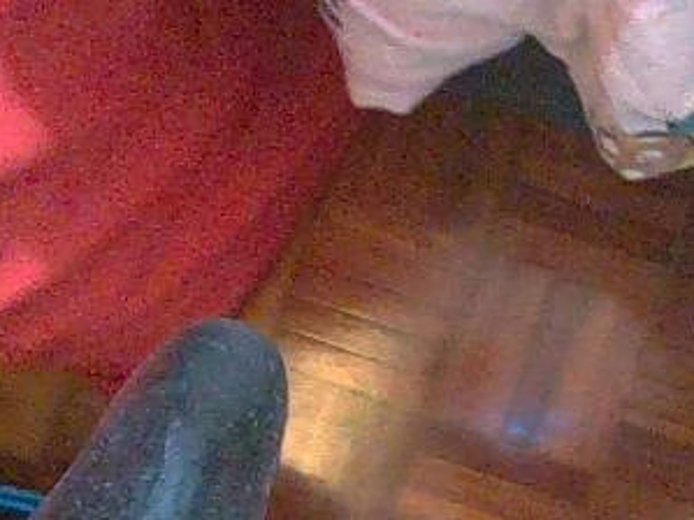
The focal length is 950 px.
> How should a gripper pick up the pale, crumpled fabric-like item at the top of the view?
Pinch a loose fold gently and lift slowly so it doesn't snag or drag.
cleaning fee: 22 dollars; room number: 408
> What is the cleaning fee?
The cleaning fee is 22 dollars.
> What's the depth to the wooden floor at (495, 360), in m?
0.645 metres
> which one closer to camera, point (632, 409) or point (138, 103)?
point (138, 103)
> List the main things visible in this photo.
Red fabric-like material, pale crumpled item, wooden floor, dark rounded gripper-like tip
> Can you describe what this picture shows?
A grainy view looks down on a shiny brown wooden floor, with red material on the left, a pale crumpled item at the top and a dark rounded tip poking in from the bottom left.
